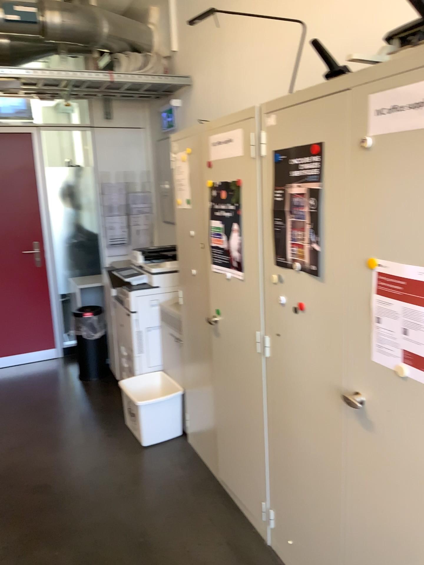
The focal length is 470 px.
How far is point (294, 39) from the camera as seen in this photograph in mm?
2400

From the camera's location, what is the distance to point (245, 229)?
2012 mm

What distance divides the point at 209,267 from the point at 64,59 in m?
2.23

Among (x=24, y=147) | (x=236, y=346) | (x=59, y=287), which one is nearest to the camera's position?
(x=236, y=346)

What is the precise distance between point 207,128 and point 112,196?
2479mm

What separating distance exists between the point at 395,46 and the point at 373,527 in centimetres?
142

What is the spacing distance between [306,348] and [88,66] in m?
2.93

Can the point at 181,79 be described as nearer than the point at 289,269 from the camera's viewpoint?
No

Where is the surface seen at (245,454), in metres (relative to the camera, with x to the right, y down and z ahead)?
(0.16, 0.86, 2.27)

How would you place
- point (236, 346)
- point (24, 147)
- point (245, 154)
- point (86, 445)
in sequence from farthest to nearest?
1. point (24, 147)
2. point (86, 445)
3. point (236, 346)
4. point (245, 154)

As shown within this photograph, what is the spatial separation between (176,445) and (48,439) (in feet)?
2.79

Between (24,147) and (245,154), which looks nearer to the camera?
(245,154)

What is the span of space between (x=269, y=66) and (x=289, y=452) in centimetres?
202

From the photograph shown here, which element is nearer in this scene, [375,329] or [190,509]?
[375,329]

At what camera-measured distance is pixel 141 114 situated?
4586 mm

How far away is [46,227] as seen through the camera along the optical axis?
437 centimetres

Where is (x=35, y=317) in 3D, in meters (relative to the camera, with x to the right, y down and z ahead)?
(-1.67, 0.39, 4.48)

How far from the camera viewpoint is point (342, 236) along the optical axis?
1427 millimetres

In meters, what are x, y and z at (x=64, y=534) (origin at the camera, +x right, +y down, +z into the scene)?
(-0.70, 1.22, 2.23)

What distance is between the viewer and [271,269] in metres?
1.85

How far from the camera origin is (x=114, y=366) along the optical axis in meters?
4.06

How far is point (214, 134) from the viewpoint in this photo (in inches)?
85.5

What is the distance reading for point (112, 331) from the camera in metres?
4.05
